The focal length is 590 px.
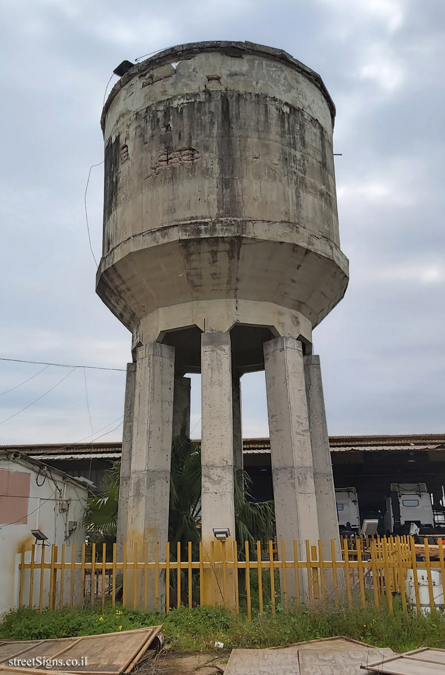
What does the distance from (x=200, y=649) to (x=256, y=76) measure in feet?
35.6

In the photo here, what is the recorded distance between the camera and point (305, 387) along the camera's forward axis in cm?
1327

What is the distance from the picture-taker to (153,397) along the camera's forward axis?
12.1 m

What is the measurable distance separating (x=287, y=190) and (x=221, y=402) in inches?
178

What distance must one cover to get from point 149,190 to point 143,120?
1.73 meters

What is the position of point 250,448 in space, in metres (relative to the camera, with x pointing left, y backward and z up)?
(-1.13, -23.72, -4.47)

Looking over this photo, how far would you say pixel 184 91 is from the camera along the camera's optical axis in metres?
12.3

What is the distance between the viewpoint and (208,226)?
11.3 m

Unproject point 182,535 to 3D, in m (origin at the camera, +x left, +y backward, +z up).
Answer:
(0.87, -12.80, -4.32)

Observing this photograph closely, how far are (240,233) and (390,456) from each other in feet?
48.2

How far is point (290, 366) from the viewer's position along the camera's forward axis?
12078 millimetres

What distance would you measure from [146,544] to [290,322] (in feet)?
17.5

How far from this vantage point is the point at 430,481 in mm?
25359

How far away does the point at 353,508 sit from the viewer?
21938 mm

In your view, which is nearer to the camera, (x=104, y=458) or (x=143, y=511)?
(x=143, y=511)

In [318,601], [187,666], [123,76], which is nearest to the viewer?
[187,666]

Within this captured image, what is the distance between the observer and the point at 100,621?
9250mm

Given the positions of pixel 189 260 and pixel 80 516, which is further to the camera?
pixel 80 516

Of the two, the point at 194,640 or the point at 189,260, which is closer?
the point at 194,640

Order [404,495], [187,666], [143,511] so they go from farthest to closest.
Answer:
[404,495] > [143,511] > [187,666]

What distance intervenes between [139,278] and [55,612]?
21.1 ft

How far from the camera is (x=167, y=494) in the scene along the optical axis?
11.7m

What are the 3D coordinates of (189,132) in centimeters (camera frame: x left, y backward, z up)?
(69, -1209, 423)
